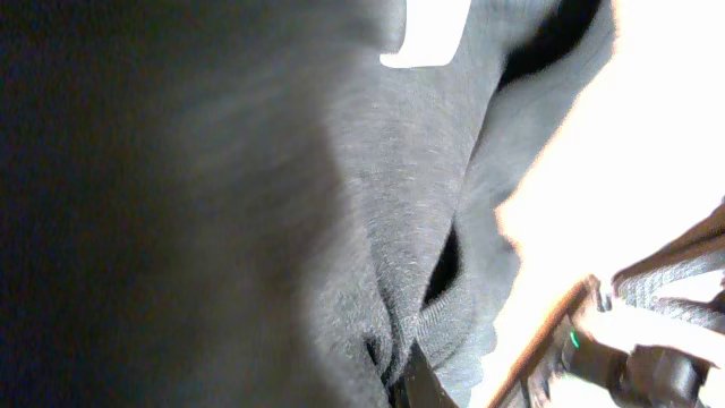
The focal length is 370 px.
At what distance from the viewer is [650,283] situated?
6.49 inches

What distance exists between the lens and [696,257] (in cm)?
15.9

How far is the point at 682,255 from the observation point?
16.3cm

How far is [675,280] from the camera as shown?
16.5 centimetres

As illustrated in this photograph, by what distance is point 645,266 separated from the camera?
16.8 centimetres
